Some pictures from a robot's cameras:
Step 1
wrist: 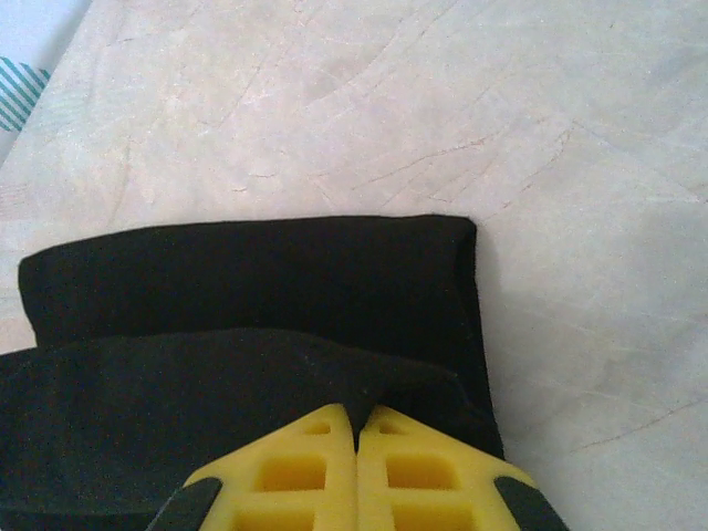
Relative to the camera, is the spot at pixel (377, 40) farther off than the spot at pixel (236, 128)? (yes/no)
No
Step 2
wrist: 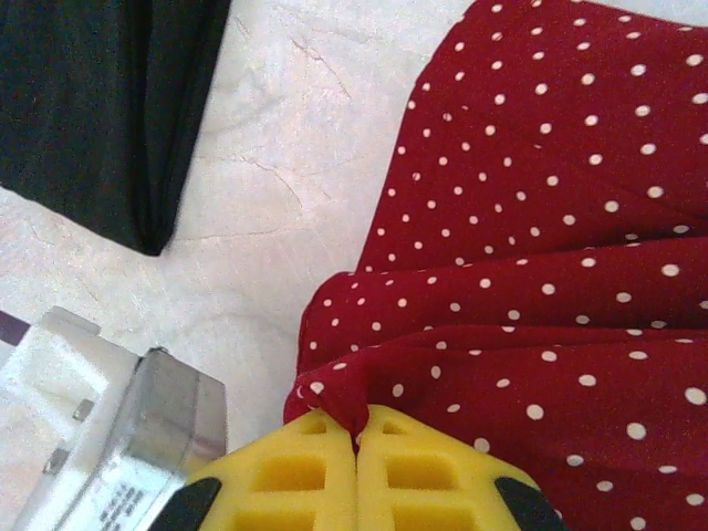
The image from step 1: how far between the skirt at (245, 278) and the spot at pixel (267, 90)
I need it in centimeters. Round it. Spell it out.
Nine centimetres
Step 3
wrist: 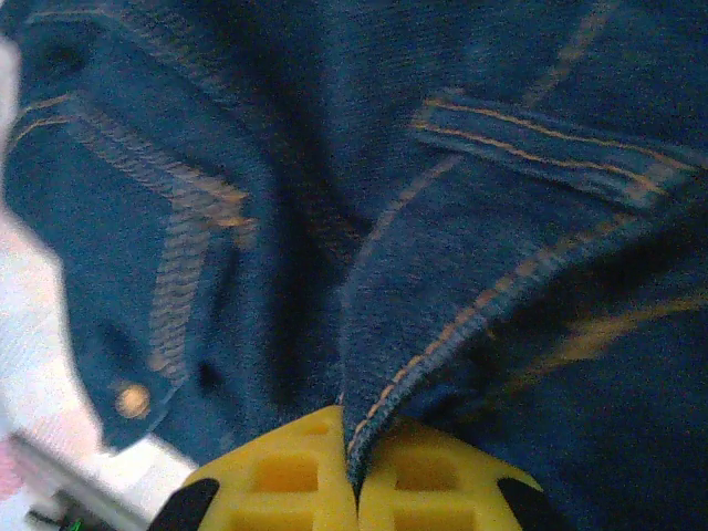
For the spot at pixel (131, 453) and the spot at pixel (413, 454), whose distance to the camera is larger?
The spot at pixel (131, 453)
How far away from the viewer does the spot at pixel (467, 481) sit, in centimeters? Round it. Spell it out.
Six centimetres
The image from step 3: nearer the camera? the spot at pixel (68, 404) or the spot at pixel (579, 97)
The spot at pixel (579, 97)
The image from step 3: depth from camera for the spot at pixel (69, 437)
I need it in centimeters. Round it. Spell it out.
Forty-five centimetres
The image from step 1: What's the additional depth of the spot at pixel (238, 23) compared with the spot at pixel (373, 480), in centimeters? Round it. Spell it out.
Fifteen centimetres
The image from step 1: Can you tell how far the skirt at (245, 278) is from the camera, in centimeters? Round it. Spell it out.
Twenty-one centimetres
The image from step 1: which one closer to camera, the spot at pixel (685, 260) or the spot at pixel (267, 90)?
The spot at pixel (685, 260)
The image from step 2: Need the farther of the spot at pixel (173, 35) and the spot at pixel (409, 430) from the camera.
The spot at pixel (173, 35)
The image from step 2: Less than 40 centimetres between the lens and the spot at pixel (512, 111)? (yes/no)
Yes
